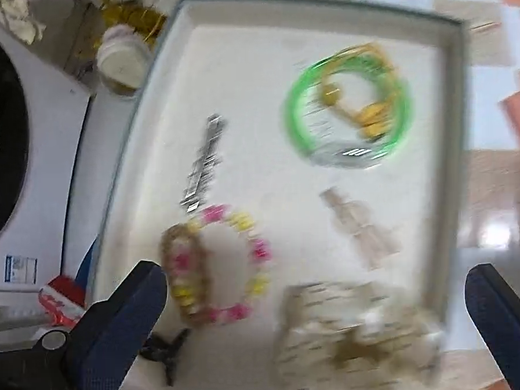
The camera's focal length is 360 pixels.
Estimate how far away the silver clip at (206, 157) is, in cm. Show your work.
Physical size ~ 7.0 cm
Edge pixels: (188, 213), (220, 116)
Size in the image = sqrt((220 - 188)**2 + (213 - 116)**2) = 102 px
Depth = focal length * physical size / size in the image = 360 * 7.0 / 102 = 24.7 cm
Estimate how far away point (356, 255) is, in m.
0.211
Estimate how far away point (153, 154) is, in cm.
24.4
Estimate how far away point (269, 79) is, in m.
0.250
